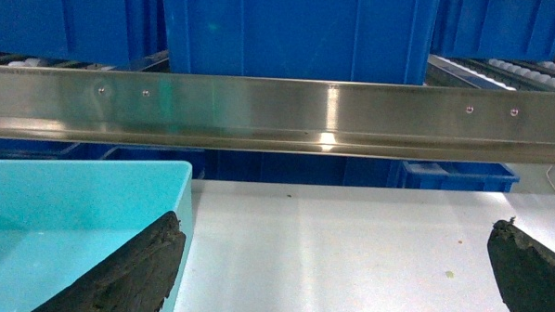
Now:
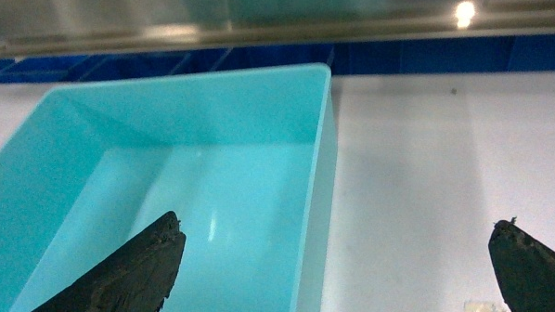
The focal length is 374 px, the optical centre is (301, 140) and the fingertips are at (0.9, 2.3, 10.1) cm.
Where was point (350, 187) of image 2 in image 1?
[198, 265]
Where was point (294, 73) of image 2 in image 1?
[163, 166]
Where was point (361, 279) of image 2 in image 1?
out of view
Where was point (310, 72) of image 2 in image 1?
[176, 167]
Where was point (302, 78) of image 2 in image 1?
[169, 171]
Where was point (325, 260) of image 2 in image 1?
out of view
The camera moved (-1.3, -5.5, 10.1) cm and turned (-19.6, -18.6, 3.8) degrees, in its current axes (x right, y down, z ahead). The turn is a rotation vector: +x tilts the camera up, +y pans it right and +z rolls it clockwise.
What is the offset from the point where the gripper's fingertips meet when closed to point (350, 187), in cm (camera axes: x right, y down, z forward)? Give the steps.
Same point in image 1: (198, 265)
Lens distortion: small
Corrected for the turn = (198, 265) rotated by (19.6, 18.6, -3.8) degrees = (329, 132)
Parallax in y = 132 - 187 = -55 px
Pixels from centre = 132 - 140 = -8 px
Depth = (focal length * move down - pixels from centre * move ahead) / parallax = (374 * (-5.5) - (-8) * 10.1) / (-55) = (-2057 - (-80.8)) / (-55) = -1976.2 / (-55) = 35.9 cm
Right of the camera = (x - centre x) * depth / focal length = (350 - 301) * 35.9 / 374 = 4.7 cm
Down from the camera = (y - centre y) * depth / focal length = (187 - 140) * 35.9 / 374 = 4.5 cm
From the fingertips = (right, down, depth) - fingertips = (4.7, 4.5, 35.9) - (0.9, 2.3, 10.1) = (3.8, 2.2, 25.8) cm
Would the fingertips close on that exact spot? no
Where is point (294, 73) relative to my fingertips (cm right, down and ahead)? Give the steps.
Same point in image 1: (163, 166)
Lens distortion: small
Corrected for the turn = (163, 166) rotated by (19.6, 18.6, -3.8) degrees = (287, 42)
Parallax in y = 42 - 73 = -31 px
Pixels from centre = 42 - 140 = -98 px
Depth = (focal length * move down - pixels from centre * move ahead) / parallax = (374 * (-5.5) - (-98) * 10.1) / (-31) = (-2057 - (-989.8)) / (-31) = -1067.2 / (-31) = 34.4 cm
Right of the camera = (x - centre x) * depth / focal length = (294 - 301) * 34.4 / 374 = -0.6 cm
Down from the camera = (y - centre y) * depth / focal length = (73 - 140) * 34.4 / 374 = -6.2 cm
From the fingertips = (right, down, depth) - fingertips = (-0.6, -6.2, 34.4) - (0.9, 2.3, 10.1) = (-1.5, -8.5, 24.3) cm
Would the fingertips close on that exact spot? no
